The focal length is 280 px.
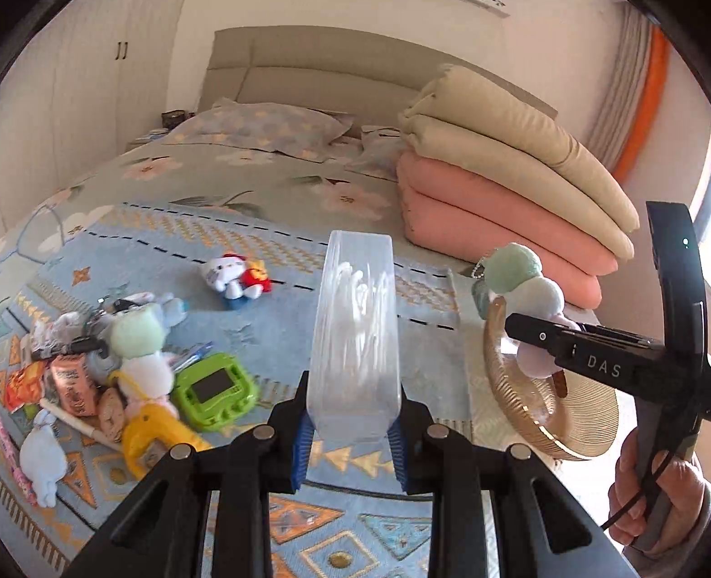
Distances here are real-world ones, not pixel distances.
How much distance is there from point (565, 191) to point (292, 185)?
61.7 cm

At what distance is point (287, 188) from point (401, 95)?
2.930 feet

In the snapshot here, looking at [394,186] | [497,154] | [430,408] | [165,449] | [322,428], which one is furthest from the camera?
[394,186]

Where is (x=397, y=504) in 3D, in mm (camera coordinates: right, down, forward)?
(37, 182, 184)

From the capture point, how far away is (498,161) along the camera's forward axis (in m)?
0.411

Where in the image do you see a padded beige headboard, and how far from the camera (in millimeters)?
(311, 72), 1040 millimeters

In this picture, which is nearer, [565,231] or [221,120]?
[565,231]

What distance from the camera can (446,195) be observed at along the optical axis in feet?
1.635

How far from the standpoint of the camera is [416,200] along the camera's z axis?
21.49 inches

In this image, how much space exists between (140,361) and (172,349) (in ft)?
0.228

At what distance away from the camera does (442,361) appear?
32.4cm

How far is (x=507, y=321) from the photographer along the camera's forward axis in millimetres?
187

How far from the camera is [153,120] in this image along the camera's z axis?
1275mm

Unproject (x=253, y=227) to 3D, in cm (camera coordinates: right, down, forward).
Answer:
(-17.4, -10.7, 45.0)

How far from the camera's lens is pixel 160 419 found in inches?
5.80

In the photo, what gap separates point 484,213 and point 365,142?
0.764 metres

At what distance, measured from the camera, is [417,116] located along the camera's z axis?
0.482 metres

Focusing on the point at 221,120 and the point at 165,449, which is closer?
the point at 165,449
